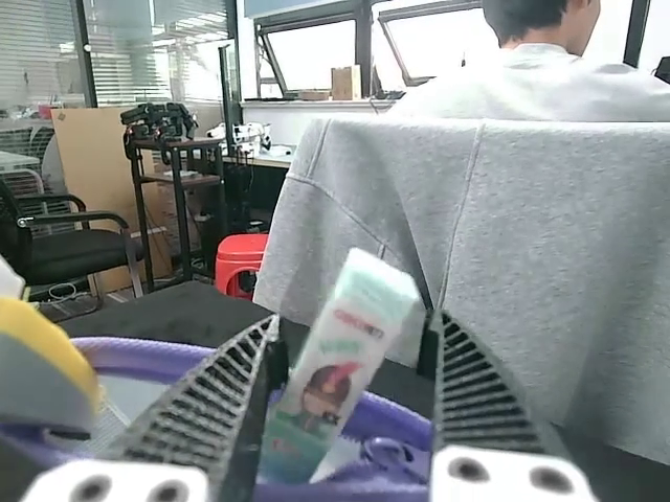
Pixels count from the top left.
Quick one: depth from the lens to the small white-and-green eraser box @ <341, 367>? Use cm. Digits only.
11.7
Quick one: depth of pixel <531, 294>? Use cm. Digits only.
47.1
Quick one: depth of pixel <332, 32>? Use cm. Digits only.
273.2
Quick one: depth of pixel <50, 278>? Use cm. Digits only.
167.5
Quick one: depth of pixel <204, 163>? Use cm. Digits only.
242.6
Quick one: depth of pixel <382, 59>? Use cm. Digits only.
254.2
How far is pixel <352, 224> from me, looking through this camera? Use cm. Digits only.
57.9
